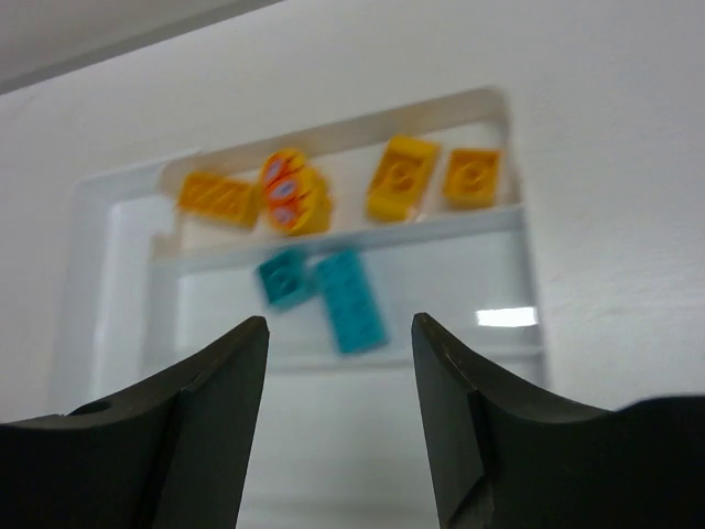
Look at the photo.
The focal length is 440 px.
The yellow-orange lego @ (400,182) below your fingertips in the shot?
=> no
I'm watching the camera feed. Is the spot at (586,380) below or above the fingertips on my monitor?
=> below
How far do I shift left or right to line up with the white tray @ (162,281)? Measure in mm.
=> left 139 millimeters
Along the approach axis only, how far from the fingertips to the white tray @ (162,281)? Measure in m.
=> approximately 0.122 meters
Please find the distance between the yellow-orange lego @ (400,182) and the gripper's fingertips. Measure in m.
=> approximately 0.153 meters
